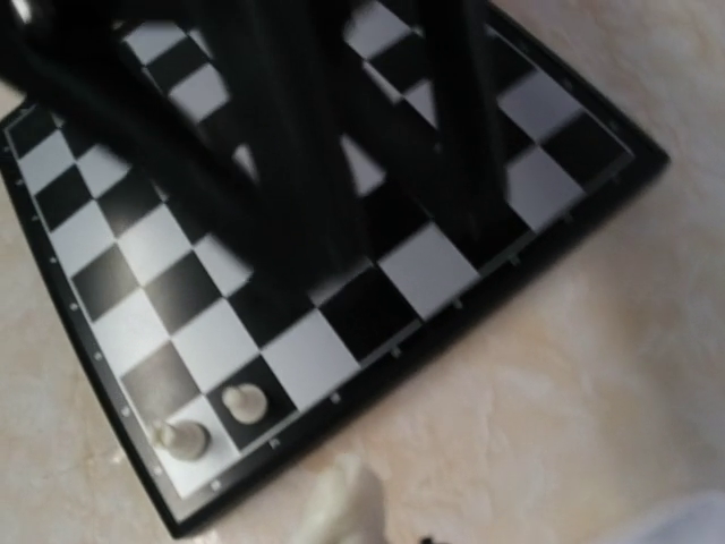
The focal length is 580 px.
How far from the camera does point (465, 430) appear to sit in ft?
0.788

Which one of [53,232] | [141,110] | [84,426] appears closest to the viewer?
[141,110]

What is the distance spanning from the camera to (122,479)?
25.5cm

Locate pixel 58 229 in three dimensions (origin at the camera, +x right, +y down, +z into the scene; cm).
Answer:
(-16.1, -2.3, 29.0)

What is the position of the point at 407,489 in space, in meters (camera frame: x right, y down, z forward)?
(0.021, 0.092, 0.236)

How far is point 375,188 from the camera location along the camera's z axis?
0.267 meters

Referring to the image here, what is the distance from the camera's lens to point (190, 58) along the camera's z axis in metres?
0.316

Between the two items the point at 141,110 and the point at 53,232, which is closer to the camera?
the point at 141,110

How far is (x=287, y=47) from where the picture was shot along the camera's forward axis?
66mm

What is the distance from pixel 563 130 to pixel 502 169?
0.170 metres

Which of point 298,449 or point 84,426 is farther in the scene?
point 84,426

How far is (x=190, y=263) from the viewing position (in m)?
0.270

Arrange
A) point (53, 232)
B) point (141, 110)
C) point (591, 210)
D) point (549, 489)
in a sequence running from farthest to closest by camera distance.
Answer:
point (53, 232)
point (591, 210)
point (549, 489)
point (141, 110)

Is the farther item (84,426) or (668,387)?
(84,426)

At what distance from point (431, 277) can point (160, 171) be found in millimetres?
177

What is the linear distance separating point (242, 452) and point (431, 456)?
0.080m

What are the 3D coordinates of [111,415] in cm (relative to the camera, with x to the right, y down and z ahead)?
(-11.3, 6.6, 25.0)

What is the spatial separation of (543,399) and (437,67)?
6.73 inches

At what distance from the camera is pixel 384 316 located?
0.246 meters

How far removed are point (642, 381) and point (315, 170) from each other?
217 mm

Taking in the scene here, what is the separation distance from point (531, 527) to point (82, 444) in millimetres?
214

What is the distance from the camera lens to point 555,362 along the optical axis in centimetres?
24.3

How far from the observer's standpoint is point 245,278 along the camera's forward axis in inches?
10.33
